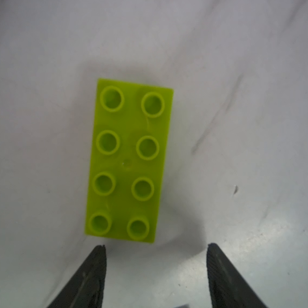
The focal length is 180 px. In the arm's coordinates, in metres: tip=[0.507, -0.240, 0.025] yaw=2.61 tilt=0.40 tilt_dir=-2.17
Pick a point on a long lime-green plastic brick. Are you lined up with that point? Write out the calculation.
Long lime-green plastic brick: at (128, 160)
Going straight down, the gripper lands at: (152, 249)
Gap right in the image ≈ -0.010 m
Gap up in the image ≈ 0.047 m
Image right, in the arm's axes = (cos(yaw), sin(yaw)) = (cos(2.61), sin(2.61)) = (-0.862, 0.507)
Image up, in the arm's axes = (-sin(yaw), cos(yaw)) = (-0.507, -0.862)
Move = gap right × image right + gap up × image up = -0.010 × (-0.862, 0.507) + 0.047 × (-0.507, -0.862) = (-0.015, -0.046) m
New position = tip + move = (0.507, -0.240) + (-0.015, -0.046) = (0.492, -0.286) m
Distance to move = √((-0.015)² + (-0.046)²) = 0.048 m
Lined up (within 0.02 m)? 0.048 ≥ 0.02, so no
